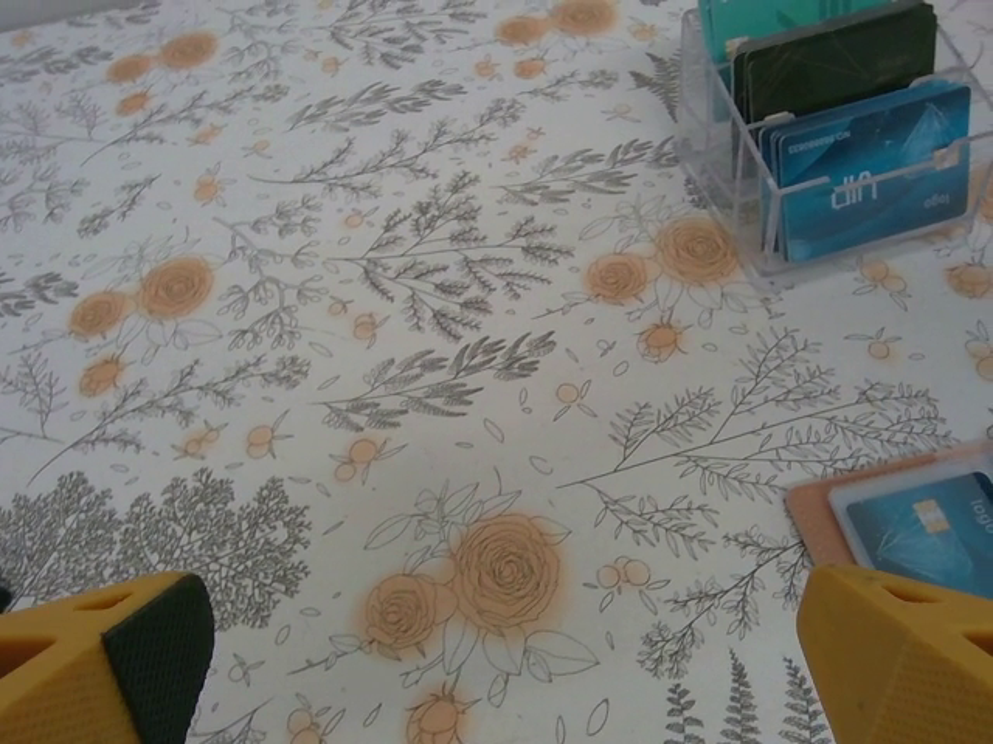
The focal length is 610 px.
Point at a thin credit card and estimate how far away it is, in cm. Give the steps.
Position in the image: (857, 143)
Edges: (857, 104), (894, 234)
Size in the image = √((894 − 857)² + (234 − 104)²) = 135 px
True size ≈ 6.0 cm
Depth = focal length × true size ÷ size in the image = 610 × 6.0 ÷ 135 = 27.1 cm
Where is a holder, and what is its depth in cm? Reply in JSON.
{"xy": [719, 154], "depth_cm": 28.0}
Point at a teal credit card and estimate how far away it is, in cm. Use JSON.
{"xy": [739, 22], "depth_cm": 26.9}
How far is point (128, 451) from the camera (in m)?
0.270
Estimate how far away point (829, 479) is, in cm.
23.1
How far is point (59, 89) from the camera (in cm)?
40.3
